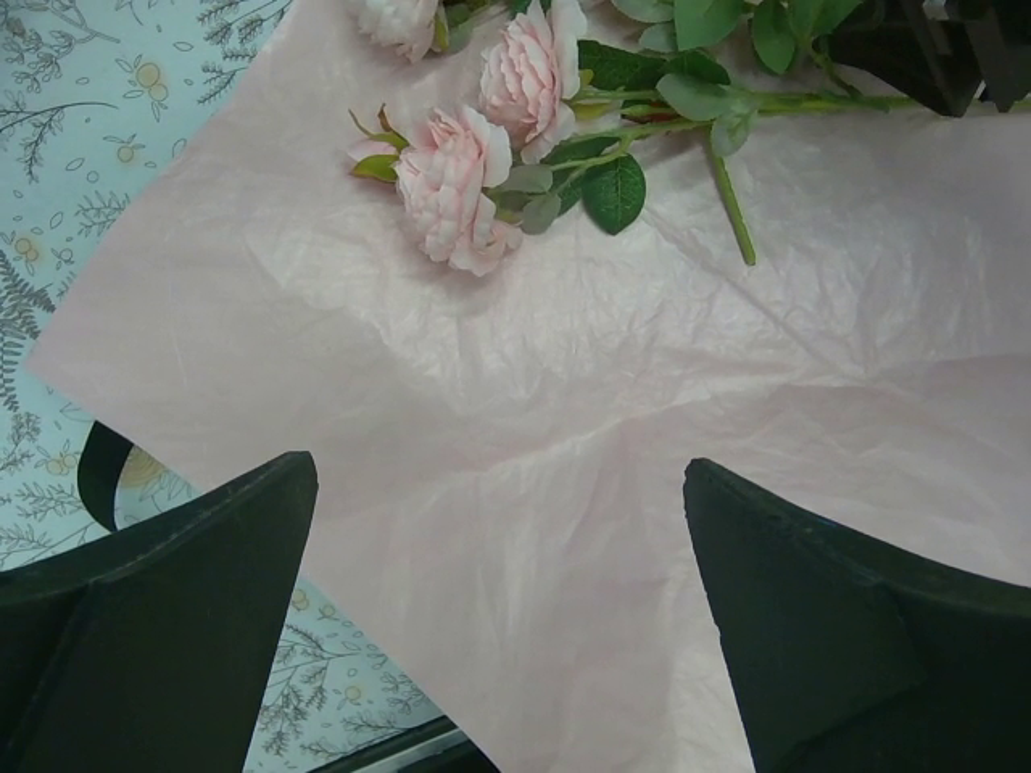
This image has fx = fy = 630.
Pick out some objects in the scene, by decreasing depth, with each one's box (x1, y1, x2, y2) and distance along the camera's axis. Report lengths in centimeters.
1. black ribbon: [77, 422, 134, 531]; 34.9 cm
2. pink artificial flower: [395, 106, 522, 275]; 26.5 cm
3. pink artificial flower: [480, 0, 588, 163]; 26.2 cm

